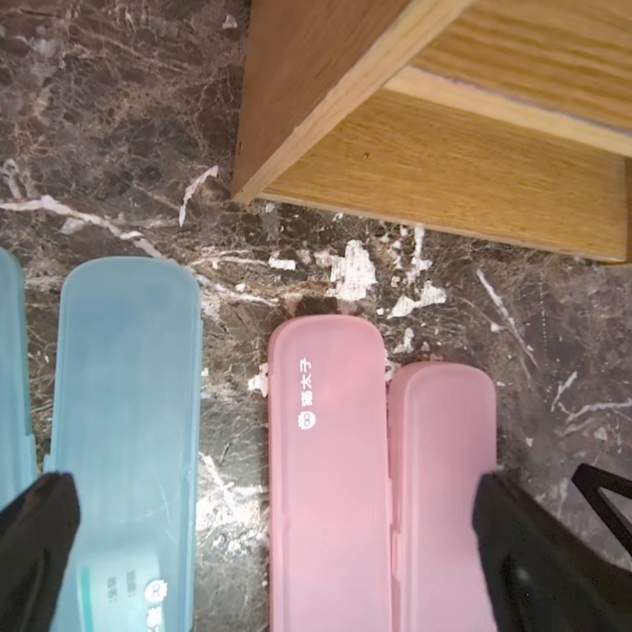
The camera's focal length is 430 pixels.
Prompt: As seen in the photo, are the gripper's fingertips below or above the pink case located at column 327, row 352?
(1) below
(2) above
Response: (1)

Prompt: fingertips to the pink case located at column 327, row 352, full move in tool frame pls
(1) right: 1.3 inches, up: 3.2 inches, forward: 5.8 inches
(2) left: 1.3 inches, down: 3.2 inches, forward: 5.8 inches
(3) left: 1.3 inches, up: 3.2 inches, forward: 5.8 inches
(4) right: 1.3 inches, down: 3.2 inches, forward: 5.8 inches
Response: (4)

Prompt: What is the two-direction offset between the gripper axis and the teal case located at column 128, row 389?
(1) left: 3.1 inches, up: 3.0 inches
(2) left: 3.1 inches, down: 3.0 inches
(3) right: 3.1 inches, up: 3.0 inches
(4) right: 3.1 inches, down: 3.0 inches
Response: (2)

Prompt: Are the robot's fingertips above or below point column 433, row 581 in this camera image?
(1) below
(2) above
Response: (2)

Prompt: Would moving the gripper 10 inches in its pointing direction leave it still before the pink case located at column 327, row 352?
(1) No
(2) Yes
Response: (1)

